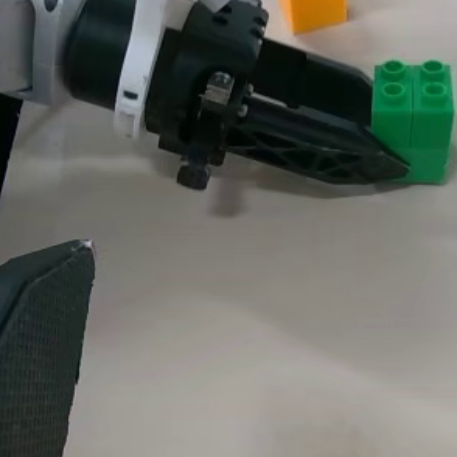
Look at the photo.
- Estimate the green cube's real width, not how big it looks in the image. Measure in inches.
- 1.1 in
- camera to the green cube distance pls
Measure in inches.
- 8.8 in
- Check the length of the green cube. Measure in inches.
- 1.8 in
